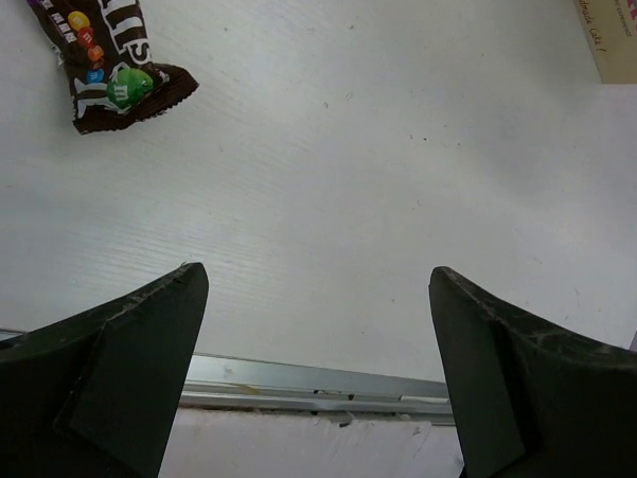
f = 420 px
Left/right offset of the bag at (636, 21) with respect to the end effector? A rough figure will do.
It comes to 27 cm right.
Along the approach axis only, how far from the fingertips to the bag at (636, 21)? A rough figure will do.
Close to 29 cm.
distance from fingertips to the metal rail at (319, 388)? A rough figure will do.
It's 23 cm.
